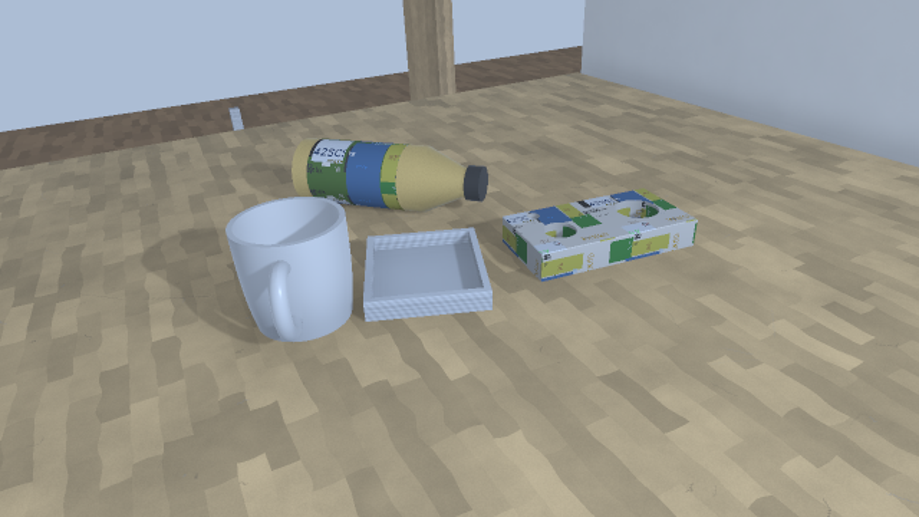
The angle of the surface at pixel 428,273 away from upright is 90°.
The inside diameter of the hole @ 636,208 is 0.033 m.
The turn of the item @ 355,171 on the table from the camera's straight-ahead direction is 70°.
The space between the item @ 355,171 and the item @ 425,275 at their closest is 0.041 m.
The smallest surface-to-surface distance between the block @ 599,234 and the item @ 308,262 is 0.126 m.
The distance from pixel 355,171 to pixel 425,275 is 0.136 m.
